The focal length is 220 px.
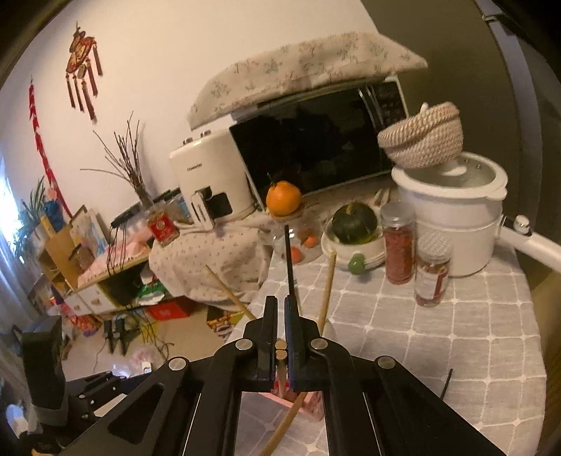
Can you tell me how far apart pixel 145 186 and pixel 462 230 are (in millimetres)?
1155

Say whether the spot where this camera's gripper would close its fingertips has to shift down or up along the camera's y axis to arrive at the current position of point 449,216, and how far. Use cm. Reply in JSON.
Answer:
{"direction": "up", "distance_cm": 8.1}

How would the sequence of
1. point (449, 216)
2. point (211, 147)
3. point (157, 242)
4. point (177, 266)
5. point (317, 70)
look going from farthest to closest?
1. point (157, 242)
2. point (177, 266)
3. point (211, 147)
4. point (317, 70)
5. point (449, 216)

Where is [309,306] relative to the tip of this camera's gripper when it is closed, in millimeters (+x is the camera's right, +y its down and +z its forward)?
(52, 79, 275)

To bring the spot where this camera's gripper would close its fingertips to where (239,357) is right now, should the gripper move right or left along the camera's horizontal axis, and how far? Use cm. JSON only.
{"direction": "left", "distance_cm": 1.7}

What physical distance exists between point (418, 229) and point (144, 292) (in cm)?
104.8

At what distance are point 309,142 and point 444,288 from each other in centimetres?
42.1

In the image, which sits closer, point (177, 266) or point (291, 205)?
point (291, 205)

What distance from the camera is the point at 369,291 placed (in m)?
0.38

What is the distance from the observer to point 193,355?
0.78m

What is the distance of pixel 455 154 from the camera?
0.24 meters

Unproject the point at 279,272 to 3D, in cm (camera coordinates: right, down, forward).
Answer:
(-0.7, 6.3, 52.4)

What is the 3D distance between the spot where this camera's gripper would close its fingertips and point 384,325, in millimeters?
262

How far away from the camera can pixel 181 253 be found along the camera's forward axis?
0.68 m

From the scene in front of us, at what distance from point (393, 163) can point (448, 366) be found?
0.48 m

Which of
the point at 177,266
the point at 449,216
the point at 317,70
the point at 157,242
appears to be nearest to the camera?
the point at 449,216

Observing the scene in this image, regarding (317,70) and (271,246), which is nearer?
(317,70)

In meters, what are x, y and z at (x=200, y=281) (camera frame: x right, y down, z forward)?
(-0.285, 0.122, 0.713)

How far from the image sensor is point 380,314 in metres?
0.33

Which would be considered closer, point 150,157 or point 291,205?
point 291,205

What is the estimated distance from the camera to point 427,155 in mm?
260

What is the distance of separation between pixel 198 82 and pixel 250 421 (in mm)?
1028

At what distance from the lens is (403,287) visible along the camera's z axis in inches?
13.87

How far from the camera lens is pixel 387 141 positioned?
0.31 metres

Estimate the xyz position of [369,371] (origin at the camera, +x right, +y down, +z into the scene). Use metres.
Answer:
(0.032, 0.046, 0.066)

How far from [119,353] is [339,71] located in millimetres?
1618

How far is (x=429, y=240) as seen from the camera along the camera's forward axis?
260mm
